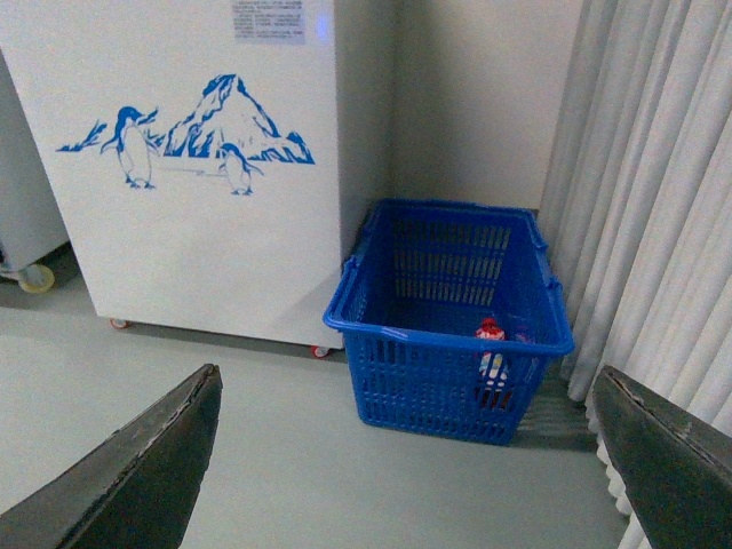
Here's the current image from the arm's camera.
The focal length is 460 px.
Along the viewing direction, how far away is the spot at [636, 359] in inches?
Approx. 24.4 inches
Roughly how much farther back than the spot at [662, 38] is the spot at [494, 297] in inches?
Approx. 17.3 inches
The blue plastic basket at pixel [446, 395] or the spot at [675, 273]: which one is farther away from the camera?
The blue plastic basket at pixel [446, 395]
The spot at [138, 524] or the spot at [476, 454], which one's closer?
The spot at [138, 524]
Distance of the spot at [699, 52] from the lens in inches?
Approx. 19.0 inches
